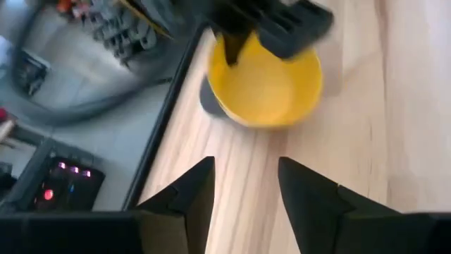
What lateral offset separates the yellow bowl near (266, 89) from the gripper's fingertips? Something like 4 centimeters to the right.
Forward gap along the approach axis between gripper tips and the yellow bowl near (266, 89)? About 18 centimeters.
